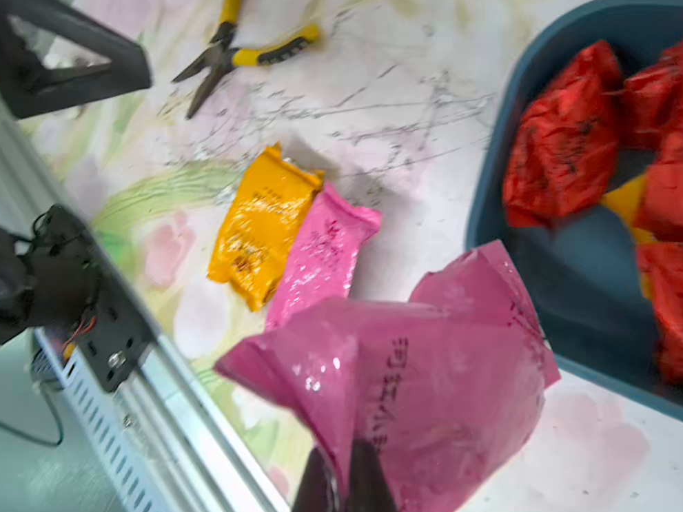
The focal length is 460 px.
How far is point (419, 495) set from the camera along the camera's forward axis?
11.0 cm

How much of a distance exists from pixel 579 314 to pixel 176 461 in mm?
328

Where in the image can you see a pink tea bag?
(398, 394)

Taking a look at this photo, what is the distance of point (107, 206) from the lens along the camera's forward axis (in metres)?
0.469

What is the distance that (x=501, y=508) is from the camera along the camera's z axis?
0.288 meters

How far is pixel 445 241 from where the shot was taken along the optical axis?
1.013 feet

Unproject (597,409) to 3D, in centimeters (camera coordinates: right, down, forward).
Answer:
(14.1, 7.7, 26.7)

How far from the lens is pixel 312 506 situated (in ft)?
0.260

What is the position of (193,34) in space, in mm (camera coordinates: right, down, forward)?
(-144, -202, 428)

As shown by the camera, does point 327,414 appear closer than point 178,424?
Yes

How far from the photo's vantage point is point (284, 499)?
13.97 inches

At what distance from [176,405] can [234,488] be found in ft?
0.269

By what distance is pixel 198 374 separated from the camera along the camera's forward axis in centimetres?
39.9

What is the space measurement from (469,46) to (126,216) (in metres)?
0.349

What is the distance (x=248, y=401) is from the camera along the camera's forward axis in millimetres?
375

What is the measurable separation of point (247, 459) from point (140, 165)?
27.2 centimetres

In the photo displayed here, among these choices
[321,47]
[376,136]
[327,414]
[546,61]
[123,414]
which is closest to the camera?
[327,414]

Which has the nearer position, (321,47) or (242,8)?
(321,47)
